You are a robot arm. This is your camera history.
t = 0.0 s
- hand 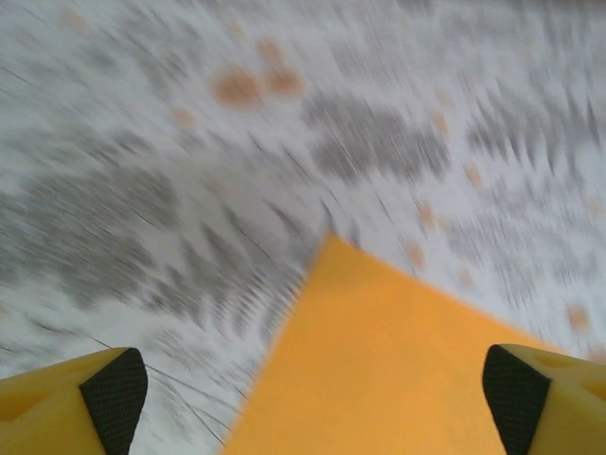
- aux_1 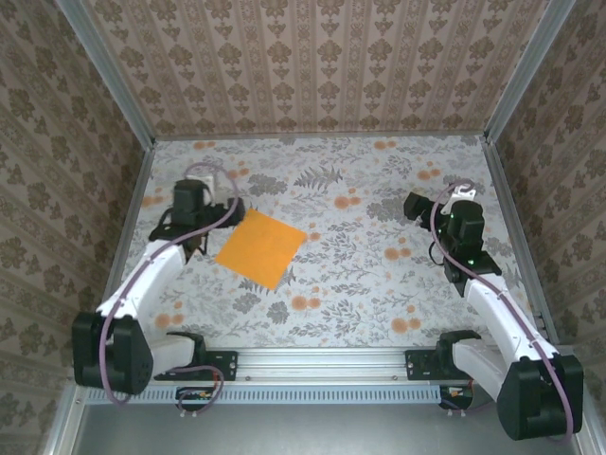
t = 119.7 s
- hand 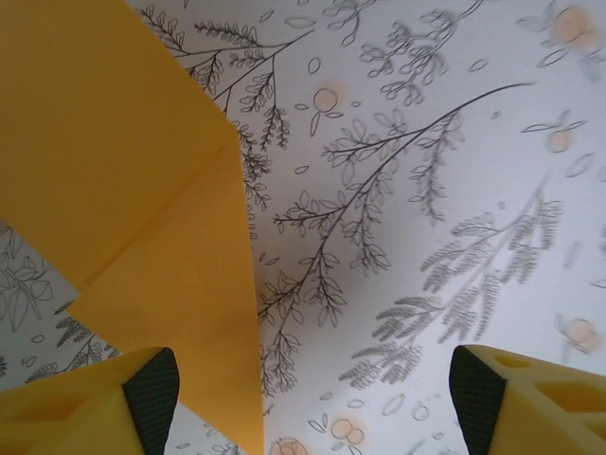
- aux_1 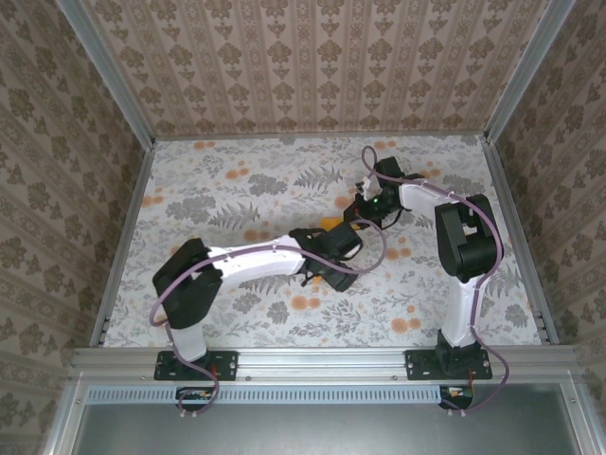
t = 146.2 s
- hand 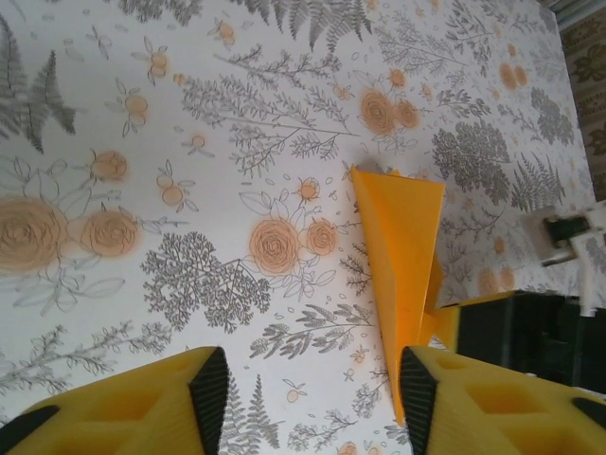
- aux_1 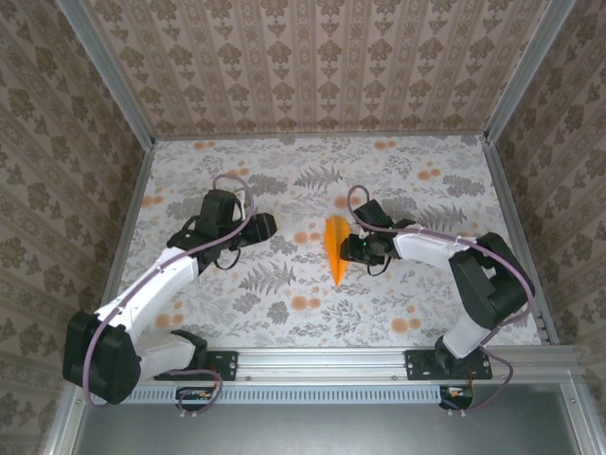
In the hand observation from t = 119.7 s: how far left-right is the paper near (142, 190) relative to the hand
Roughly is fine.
Left by 0.06m
